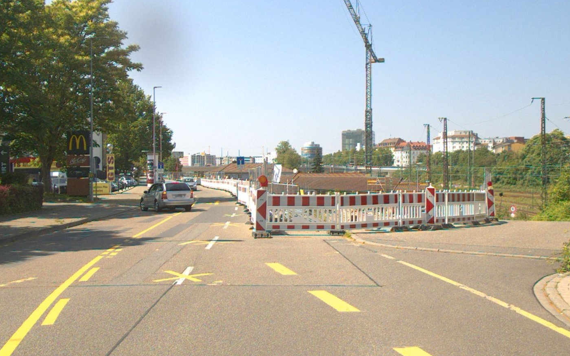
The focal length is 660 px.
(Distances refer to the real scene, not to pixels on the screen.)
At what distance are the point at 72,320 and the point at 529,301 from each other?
17.5 ft

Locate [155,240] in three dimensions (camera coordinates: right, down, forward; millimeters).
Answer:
(-3189, 1463, 16156)

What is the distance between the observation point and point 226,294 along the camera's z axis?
841 centimetres

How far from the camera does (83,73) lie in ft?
137

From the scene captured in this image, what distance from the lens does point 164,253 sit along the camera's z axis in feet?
44.4

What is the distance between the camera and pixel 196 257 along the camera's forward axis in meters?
12.5

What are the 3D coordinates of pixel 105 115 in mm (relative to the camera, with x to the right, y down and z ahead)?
(-12982, -4295, 47305)

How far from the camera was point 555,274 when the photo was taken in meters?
10.1

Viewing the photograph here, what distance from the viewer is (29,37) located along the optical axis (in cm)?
3450

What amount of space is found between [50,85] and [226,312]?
39373 mm

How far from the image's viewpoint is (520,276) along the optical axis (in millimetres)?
9912

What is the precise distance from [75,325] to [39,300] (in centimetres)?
177

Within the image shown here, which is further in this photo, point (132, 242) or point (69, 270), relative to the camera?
point (132, 242)

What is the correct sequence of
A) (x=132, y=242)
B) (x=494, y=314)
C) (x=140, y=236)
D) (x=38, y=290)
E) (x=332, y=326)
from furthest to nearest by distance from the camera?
(x=140, y=236) → (x=132, y=242) → (x=38, y=290) → (x=494, y=314) → (x=332, y=326)

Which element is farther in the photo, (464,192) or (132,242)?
(464,192)

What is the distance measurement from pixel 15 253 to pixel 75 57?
28.7 metres

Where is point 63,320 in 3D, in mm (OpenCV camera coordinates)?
(-2376, 1455, 7016)

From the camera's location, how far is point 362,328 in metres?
6.59

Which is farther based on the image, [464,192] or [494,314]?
[464,192]

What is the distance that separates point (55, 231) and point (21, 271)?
9770 mm

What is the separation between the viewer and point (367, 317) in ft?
23.2

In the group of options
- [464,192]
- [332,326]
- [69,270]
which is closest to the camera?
[332,326]

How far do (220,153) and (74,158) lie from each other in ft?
37.8
